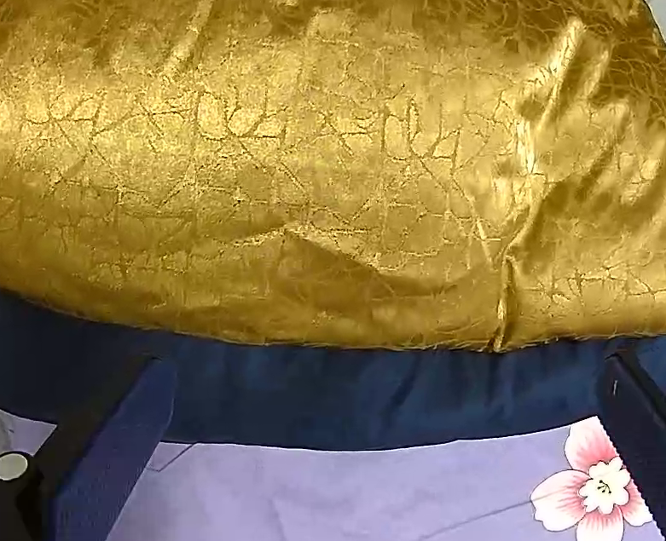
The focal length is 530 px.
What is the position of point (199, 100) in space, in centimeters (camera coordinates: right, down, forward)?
(-4.5, -5.6, 16.3)

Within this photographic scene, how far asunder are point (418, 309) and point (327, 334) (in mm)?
36

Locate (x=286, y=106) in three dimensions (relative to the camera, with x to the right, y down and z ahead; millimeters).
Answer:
(-16, -55, 169)

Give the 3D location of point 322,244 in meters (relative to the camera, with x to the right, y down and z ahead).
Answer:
(-0.004, -0.009, 0.182)

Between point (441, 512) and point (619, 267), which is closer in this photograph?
point (619, 267)

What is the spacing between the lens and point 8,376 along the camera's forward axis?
194 millimetres

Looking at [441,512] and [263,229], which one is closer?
[263,229]

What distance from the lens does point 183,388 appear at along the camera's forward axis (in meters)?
0.208

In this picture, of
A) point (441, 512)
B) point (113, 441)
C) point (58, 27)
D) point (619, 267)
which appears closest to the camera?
point (113, 441)

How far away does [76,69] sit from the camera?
0.158 metres

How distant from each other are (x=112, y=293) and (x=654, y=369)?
0.242 metres

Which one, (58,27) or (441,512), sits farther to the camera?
(441,512)

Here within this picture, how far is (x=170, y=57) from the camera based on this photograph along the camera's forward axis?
0.161 m

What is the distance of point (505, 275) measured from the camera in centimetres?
21.7

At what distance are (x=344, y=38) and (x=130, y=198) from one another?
0.094 metres

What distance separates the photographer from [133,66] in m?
0.160

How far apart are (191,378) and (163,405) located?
3.95 inches

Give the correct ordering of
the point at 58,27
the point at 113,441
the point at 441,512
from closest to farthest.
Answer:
the point at 113,441 → the point at 58,27 → the point at 441,512

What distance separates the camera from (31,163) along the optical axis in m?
0.159

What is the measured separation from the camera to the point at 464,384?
223 millimetres

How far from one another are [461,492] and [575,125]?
35.7 centimetres

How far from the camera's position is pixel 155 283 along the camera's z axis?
0.579ft
